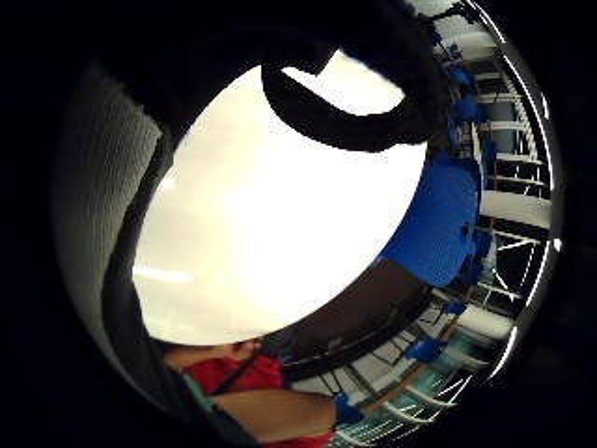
> Work out how far pixel (347,241) is from the camera's viewpoint.
A: 8.1 cm B: 17.0 cm C: 35.9 cm D: 3.8 cm
B
> At what distance from the camera does pixel (265,280) appear?
A: 19.7 cm B: 13.5 cm C: 28.6 cm D: 41.5 cm
B
> Quick one: depth of pixel (398,182)?
A: 9.3 cm B: 19.0 cm
B
> What's the spatial distance between pixel (263,252) and pixel (347,279)?
A: 3.3 cm B: 5.2 cm C: 8.2 cm D: 12.8 cm
D
> Tell me how far it is between pixel (265,280) and pixel (347,241).
A: 10.7 cm B: 21.9 cm C: 45.0 cm D: 5.2 cm
A
> So how far away from us is pixel (327,297) in this picture?
A: 17.7 cm B: 8.5 cm
A
> From the camera's point of view, is pixel (364,230) or pixel (263,252) farther away?
A: pixel (263,252) B: pixel (364,230)
B
> Between pixel (398,182) and pixel (364,230), what's the distance?
A: 21.5 cm B: 47.3 cm C: 9.8 cm
C
